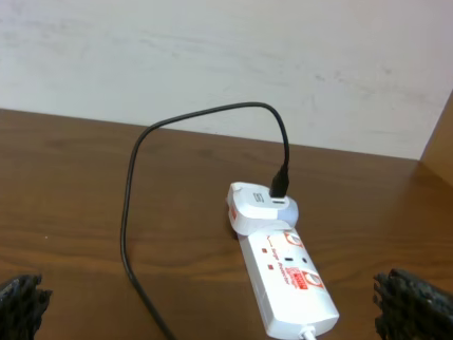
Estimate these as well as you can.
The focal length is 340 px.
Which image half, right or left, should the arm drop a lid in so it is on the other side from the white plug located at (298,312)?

Left.

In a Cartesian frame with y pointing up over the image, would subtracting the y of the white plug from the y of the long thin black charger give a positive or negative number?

Positive.

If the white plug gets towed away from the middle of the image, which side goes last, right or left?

Left.

